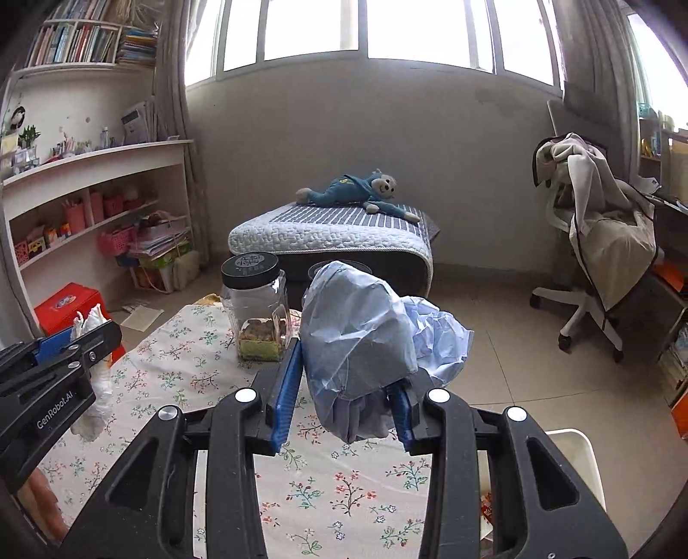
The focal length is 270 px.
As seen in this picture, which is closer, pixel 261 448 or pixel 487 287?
pixel 261 448

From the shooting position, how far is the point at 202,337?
1.508ft

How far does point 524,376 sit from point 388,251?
0.605m

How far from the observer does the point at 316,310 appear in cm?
11.0

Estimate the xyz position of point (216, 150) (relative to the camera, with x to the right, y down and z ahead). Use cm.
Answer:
(-65.7, -67.4, 113.1)

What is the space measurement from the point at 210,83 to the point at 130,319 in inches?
48.86

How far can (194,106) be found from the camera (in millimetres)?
1028

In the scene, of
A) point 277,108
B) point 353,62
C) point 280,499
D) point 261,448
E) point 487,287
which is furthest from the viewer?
point 487,287

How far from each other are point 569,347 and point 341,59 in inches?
60.02

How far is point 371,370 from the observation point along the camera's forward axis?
90 millimetres

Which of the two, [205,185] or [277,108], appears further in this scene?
[205,185]

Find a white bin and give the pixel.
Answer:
(575, 456)

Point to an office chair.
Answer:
[586, 304]

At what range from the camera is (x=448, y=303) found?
41.99 inches

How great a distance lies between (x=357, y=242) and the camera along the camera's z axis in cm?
62.2

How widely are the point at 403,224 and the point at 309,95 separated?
793mm

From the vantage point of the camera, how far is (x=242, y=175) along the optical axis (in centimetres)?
118.1

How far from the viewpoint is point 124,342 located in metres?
0.777

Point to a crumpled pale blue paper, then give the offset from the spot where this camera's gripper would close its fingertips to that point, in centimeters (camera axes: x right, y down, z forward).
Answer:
[365, 339], offset (0.6, -1.6, -3.8)

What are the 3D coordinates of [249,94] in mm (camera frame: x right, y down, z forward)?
(-459, -900, 988)
